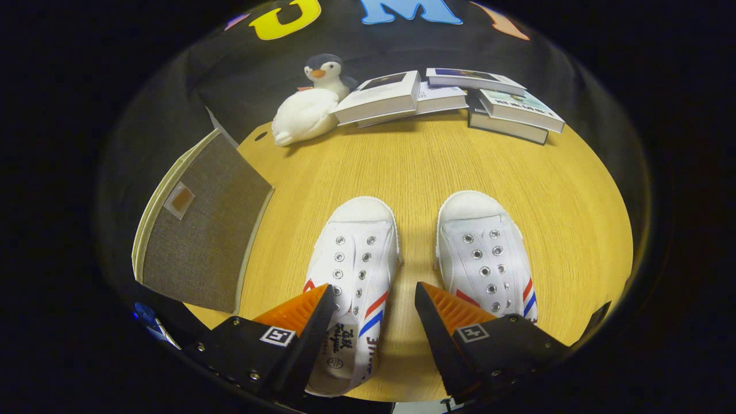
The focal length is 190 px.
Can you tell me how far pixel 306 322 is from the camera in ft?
0.282

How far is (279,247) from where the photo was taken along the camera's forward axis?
24.8 centimetres

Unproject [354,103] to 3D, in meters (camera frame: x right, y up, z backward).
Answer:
(-0.034, 0.241, -0.300)

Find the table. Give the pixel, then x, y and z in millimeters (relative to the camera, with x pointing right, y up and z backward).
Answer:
(414, 167), at (61, 80, -265)

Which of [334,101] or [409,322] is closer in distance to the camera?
[409,322]

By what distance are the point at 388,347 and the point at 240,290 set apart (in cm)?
23.5

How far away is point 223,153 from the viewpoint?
197mm

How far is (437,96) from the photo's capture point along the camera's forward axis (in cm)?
28.4

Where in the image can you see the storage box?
(201, 236)

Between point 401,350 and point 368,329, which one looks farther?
point 401,350

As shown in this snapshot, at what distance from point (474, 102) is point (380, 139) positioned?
23.3cm

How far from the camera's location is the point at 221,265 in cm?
19.5

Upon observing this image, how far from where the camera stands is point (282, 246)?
0.812 ft

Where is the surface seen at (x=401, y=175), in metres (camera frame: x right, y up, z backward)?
(0.041, 0.063, -0.262)

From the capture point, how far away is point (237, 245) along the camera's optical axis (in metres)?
0.233

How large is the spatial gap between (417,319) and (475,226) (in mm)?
116

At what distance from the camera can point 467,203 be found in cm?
16.3

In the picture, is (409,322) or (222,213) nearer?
(409,322)

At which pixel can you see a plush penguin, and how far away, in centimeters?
(313, 100), 32.0 centimeters

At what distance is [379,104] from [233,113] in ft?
2.786
